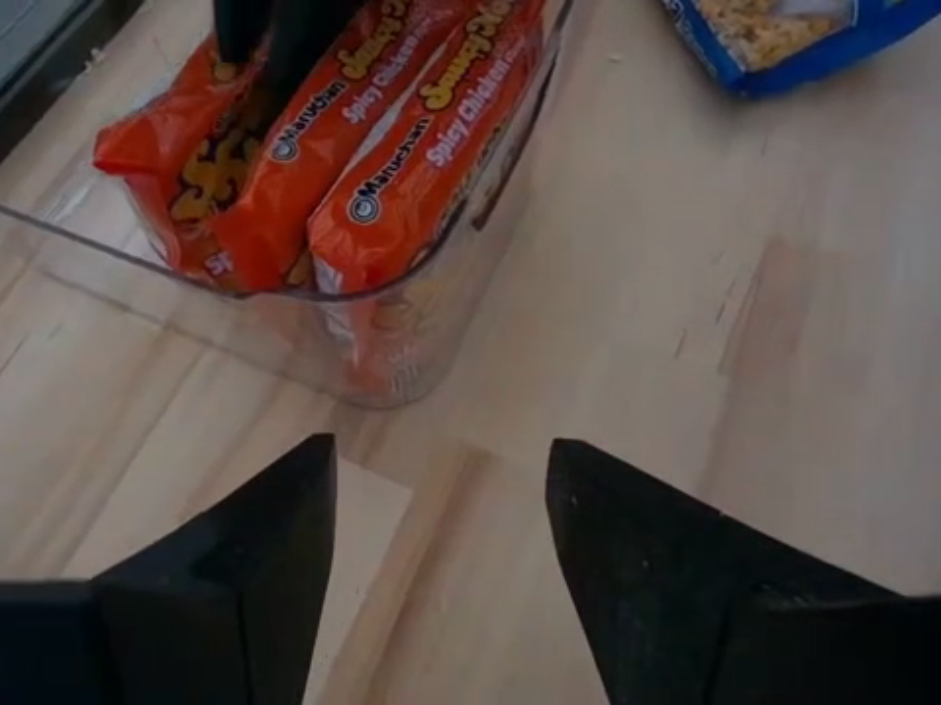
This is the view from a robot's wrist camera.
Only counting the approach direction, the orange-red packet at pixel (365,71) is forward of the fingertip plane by 10.8 cm.
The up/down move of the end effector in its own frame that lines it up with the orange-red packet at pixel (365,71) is 7.1 cm up.
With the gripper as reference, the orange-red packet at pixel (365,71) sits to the left.
